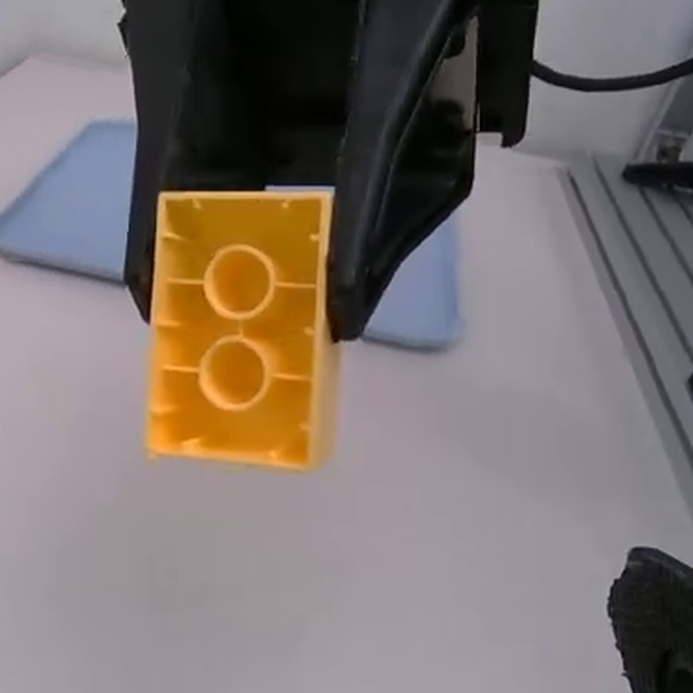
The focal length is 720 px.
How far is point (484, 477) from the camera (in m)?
0.458
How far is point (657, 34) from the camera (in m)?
0.750
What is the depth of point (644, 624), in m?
0.088
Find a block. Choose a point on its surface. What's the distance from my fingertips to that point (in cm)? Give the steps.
Where the fingertips would meet: pixel (263, 587), depth ≈ 9.5 cm
Block: pixel (241, 348), depth ≈ 12.4 cm
Forward = object depth − fingertip depth = 12.4 − 9.5 = 2.9 cm
Right of the fingertips ≈ -0.4 cm
Down from the fingertips ≈ -3.1 cm
Straight-line distance = √(forward² + right² + down²) = √(2.9² + (-0.4)² + (-3.1)²) = 4.3 cm
